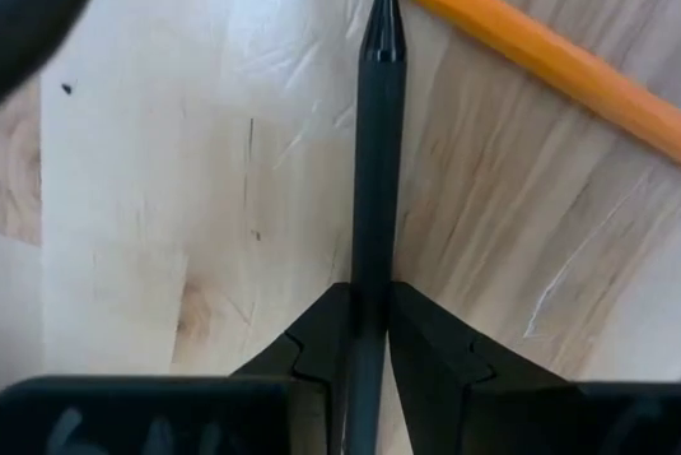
Could you estimate how far the dark pen at (376, 187) is from the camera? Measure in cm. Number only.

9.0

wrist view, fingers at the dark pen at (376, 187), up or down?

up

